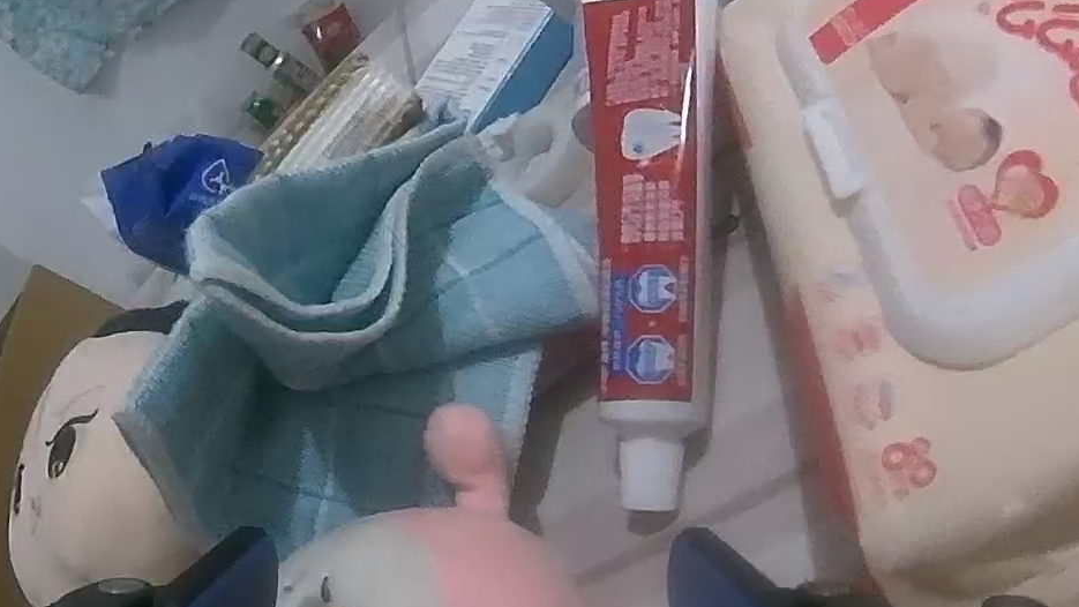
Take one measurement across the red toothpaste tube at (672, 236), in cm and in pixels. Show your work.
Physical span ≈ 2.9 cm
Endpoints: (597, 236), (714, 236)
Apparent span = 714 - 597 = 117 px
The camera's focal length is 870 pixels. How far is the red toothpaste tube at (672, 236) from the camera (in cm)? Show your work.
Distance from the camera = focal length * physical span / apparent span = 870 * 2.9 / 117 = 21.6 cm
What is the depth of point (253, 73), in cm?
172.7
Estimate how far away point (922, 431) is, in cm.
12.2
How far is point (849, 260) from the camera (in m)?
0.15
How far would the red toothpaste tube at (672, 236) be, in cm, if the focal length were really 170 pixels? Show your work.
Distance from the camera = focal length * physical span / apparent span = 170 * 2.9 / 117 = 4.2 cm
